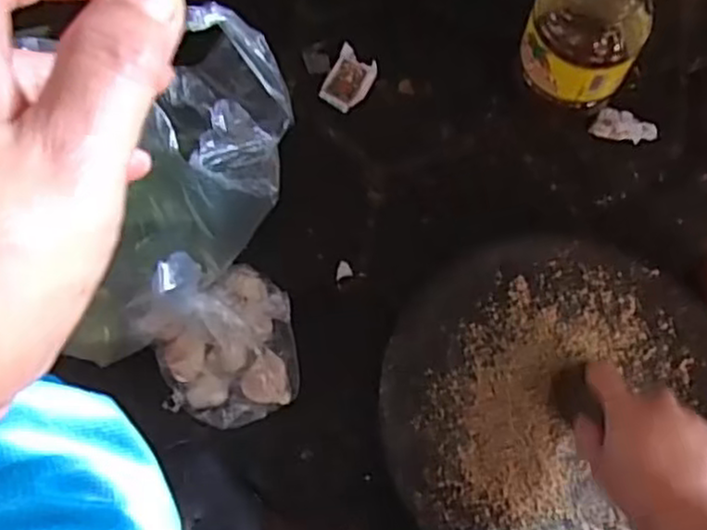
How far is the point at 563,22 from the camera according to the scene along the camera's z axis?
0.632m

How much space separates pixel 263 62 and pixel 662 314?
0.390 m

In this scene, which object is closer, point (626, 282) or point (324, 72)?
point (626, 282)

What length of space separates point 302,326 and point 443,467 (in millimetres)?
176

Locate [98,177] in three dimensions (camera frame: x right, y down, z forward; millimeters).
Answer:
(-53, -18, 156)

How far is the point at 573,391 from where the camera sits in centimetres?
55.6

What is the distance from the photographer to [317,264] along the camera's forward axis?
0.678 m

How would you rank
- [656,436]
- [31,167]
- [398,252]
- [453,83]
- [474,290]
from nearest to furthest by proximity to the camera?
[31,167] → [656,436] → [474,290] → [398,252] → [453,83]

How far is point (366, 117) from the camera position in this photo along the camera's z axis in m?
0.741

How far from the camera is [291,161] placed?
2.335 feet

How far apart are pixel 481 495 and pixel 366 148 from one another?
13.83 inches

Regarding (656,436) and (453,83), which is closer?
(656,436)

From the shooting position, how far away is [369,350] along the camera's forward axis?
653 millimetres

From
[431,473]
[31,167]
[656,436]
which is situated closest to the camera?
[31,167]

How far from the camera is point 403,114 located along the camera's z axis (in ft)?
2.451

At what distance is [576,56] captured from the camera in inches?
25.20

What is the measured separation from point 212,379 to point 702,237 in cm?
47.8

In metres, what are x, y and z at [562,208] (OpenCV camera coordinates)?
(0.205, -0.056, 0.704)

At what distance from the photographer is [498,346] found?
0.606m

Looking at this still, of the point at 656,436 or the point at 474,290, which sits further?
the point at 474,290

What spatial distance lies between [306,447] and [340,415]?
0.131 feet

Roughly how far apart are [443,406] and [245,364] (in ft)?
0.541

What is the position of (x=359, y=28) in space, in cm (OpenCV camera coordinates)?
(0.6, -24.9, 77.1)
